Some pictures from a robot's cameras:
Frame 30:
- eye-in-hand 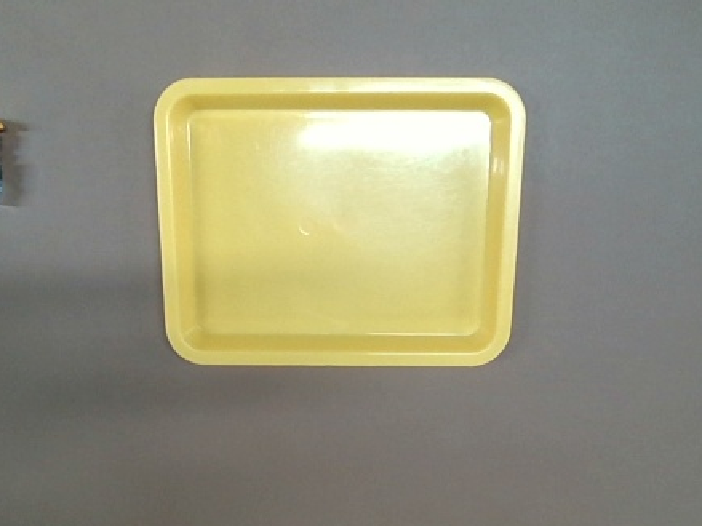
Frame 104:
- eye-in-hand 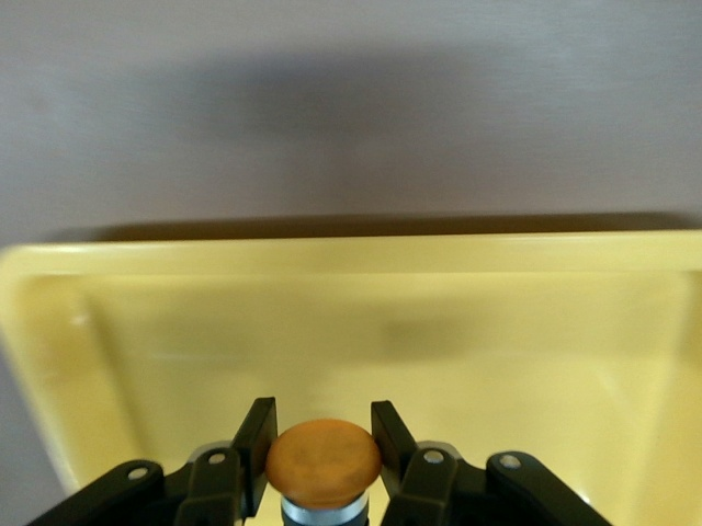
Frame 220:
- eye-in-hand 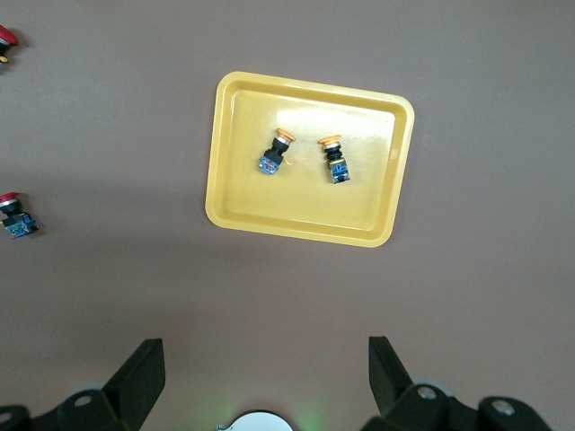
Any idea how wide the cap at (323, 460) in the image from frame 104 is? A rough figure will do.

3 centimeters

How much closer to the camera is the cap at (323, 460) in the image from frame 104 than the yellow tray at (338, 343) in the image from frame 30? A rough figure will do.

49 centimeters

